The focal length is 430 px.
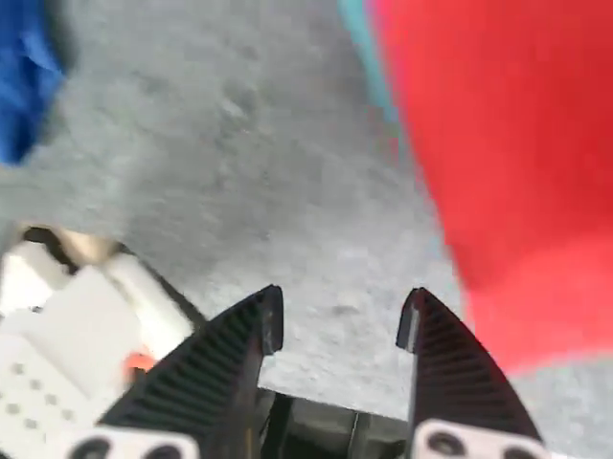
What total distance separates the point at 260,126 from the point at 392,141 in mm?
50

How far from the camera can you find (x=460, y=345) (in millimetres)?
103

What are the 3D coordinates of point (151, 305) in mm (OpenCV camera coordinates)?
(-77, 41, 225)

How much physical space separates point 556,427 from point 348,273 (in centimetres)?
13.5

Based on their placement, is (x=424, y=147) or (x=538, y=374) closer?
(x=424, y=147)

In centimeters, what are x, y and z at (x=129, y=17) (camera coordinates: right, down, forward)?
(-6.2, -7.5, 15.6)

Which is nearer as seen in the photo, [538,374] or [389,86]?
[389,86]

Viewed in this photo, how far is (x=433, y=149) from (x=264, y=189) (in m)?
0.07

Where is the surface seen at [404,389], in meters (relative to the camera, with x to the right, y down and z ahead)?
(0.053, 0.085, 0.226)

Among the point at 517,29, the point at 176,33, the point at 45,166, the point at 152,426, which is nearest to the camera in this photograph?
the point at 152,426

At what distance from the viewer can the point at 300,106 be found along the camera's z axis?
16.0cm

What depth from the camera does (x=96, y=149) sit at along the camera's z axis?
18.9cm

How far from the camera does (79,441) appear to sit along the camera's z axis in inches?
2.77

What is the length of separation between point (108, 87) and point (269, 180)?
7.3 cm

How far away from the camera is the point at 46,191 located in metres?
0.21

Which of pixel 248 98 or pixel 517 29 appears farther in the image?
pixel 248 98

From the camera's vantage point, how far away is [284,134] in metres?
0.17

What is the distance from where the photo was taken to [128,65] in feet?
0.54

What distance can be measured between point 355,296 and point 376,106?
0.09 metres

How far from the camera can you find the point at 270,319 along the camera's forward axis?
0.406 ft

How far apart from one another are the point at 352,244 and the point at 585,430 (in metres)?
0.15

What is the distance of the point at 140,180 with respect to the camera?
19.2cm

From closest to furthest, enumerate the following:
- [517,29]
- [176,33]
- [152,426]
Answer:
[152,426] → [517,29] → [176,33]
